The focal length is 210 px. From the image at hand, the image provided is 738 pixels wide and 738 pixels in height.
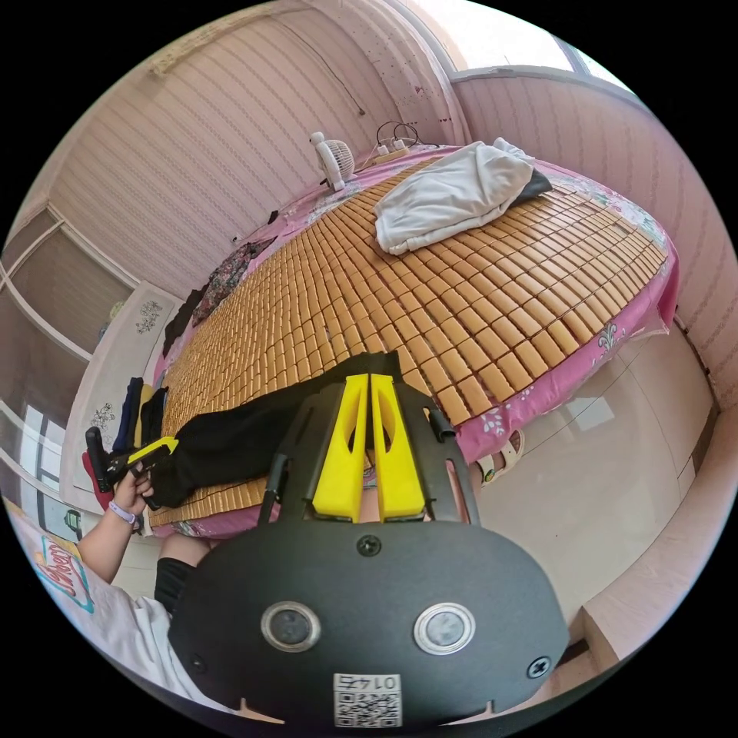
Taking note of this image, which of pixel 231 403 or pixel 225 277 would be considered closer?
pixel 231 403

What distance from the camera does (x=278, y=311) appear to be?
1.564ft

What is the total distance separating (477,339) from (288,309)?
397mm

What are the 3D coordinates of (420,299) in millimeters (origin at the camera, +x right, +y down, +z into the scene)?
(72, -106, 291)

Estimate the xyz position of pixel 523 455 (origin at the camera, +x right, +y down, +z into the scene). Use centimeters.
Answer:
(47.2, 24.9, 53.2)

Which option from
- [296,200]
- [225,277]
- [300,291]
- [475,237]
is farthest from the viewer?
[296,200]

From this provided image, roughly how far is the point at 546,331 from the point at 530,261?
12.0 cm

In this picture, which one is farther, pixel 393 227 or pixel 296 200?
pixel 296 200

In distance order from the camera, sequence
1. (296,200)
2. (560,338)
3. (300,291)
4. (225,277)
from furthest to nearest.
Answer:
(296,200) → (225,277) → (300,291) → (560,338)

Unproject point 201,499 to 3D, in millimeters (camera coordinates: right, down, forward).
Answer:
(-375, 278, 341)

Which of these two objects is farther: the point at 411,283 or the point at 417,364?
the point at 411,283

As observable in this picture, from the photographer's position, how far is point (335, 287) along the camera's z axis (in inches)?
15.75

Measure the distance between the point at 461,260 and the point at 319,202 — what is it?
941 millimetres

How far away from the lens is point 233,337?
568mm

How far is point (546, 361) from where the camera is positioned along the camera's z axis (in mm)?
181

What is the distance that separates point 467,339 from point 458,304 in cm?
5.4

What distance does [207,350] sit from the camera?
647 mm

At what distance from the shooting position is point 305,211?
85.1 cm

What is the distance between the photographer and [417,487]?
62 millimetres

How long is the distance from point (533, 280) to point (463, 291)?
0.326 feet

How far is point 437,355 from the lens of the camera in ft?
0.806

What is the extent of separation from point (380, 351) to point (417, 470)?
0.746ft

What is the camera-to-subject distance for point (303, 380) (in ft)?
1.082
